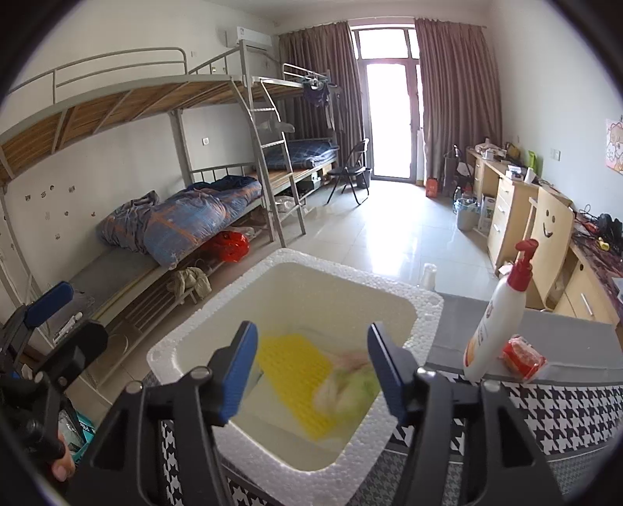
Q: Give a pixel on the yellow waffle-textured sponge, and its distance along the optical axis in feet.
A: (299, 374), 0.7ft
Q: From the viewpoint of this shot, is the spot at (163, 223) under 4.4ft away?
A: yes
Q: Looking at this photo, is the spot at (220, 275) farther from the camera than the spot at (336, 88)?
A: no
